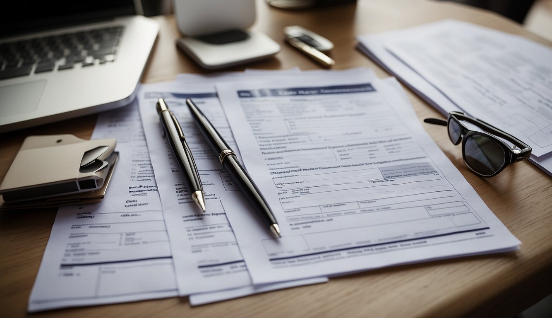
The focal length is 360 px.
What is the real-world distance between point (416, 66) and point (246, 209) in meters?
0.48

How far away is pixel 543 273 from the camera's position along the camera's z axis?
37 centimetres

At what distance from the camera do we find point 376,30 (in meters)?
0.84

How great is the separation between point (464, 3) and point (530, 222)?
4.70 ft

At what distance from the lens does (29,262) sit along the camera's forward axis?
345 mm

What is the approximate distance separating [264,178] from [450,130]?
0.29 meters

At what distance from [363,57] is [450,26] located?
277mm

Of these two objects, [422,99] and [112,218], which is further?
[422,99]

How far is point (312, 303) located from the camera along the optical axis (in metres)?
0.32

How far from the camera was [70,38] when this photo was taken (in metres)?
0.65

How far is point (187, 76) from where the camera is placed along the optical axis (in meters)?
0.64

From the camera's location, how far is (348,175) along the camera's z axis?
45 cm

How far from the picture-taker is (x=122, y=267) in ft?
1.11

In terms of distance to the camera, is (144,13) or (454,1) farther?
(454,1)

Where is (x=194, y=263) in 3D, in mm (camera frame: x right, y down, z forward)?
(-79, 101, 344)

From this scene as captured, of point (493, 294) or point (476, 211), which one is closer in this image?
point (493, 294)

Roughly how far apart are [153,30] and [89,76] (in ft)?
0.66

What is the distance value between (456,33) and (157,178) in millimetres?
742

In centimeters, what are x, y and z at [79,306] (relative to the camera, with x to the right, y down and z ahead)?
(-17, 13, 31)

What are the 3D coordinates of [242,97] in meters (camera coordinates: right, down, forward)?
(-0.05, -0.10, 0.59)

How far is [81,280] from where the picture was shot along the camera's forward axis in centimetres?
33

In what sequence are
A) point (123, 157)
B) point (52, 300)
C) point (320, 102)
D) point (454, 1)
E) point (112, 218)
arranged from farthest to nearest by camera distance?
point (454, 1) > point (320, 102) > point (123, 157) > point (112, 218) > point (52, 300)

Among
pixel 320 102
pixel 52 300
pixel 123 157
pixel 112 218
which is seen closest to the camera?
pixel 52 300
